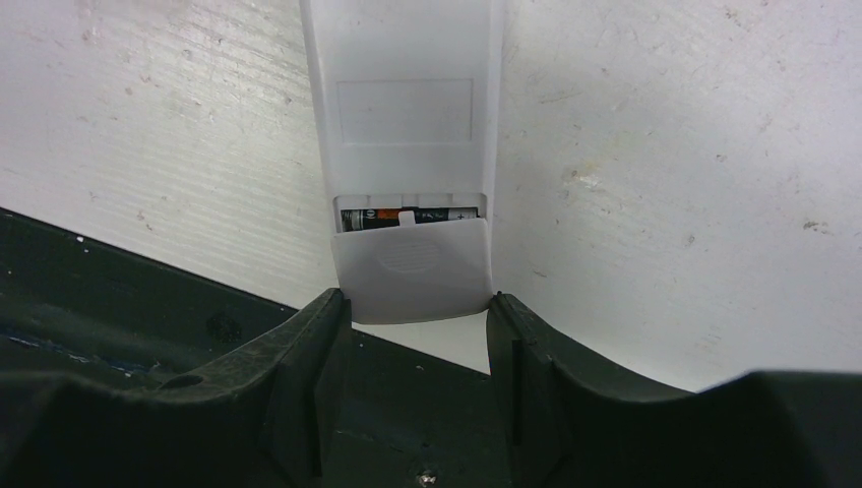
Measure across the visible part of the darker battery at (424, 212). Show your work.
Real span ≈ 4.3 cm
Edge pixels: (343, 221), (476, 207)
Span in pixels = sqrt((476 - 343)^2 + (221 - 207)^2) = 134 px
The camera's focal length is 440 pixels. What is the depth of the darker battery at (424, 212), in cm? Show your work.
Depth = focal length * real span / span in pixels = 440 * 4.3 / 134 = 14.1 cm
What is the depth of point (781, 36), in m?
0.133
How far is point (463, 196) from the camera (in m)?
0.137
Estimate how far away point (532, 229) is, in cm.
16.4
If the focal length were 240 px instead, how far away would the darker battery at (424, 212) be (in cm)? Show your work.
Depth = focal length * real span / span in pixels = 240 * 4.3 / 134 = 7.7 cm
